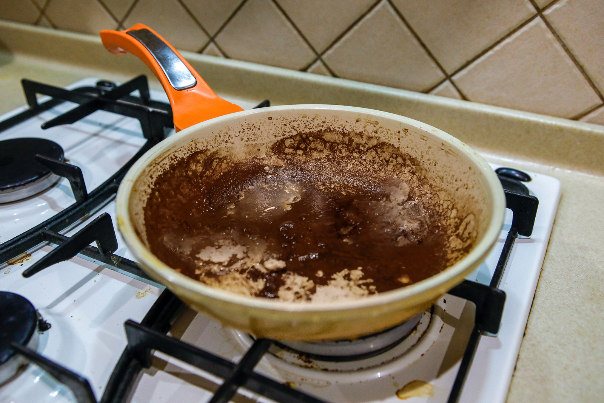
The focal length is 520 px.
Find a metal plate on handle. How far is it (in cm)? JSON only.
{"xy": [165, 59], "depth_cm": 47.9}
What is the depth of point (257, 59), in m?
0.639
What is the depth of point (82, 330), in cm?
35.7
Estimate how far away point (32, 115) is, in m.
0.610
